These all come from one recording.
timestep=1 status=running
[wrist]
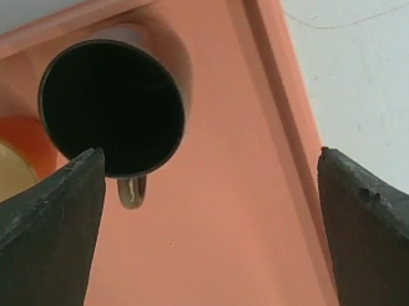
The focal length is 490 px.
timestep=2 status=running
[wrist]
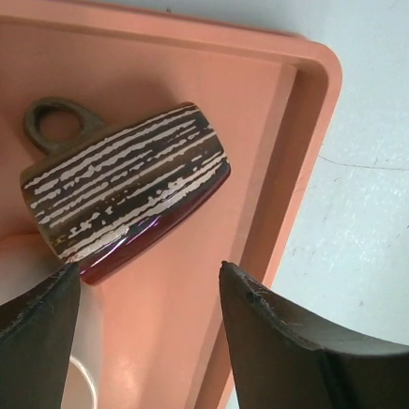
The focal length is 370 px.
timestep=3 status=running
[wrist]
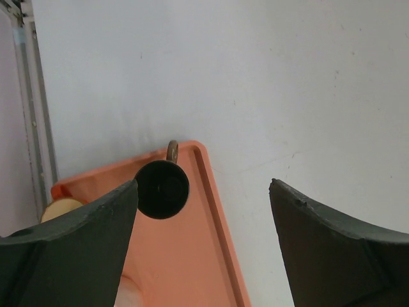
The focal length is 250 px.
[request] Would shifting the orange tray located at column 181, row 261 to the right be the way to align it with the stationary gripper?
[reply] Yes
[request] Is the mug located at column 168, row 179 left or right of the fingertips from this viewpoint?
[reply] left
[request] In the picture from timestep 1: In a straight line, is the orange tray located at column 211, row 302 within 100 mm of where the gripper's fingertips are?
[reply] No
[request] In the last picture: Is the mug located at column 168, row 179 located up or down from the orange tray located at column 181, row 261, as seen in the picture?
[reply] up
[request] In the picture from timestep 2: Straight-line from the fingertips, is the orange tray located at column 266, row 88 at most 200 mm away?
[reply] Yes
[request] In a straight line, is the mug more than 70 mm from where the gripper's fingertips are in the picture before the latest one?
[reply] No
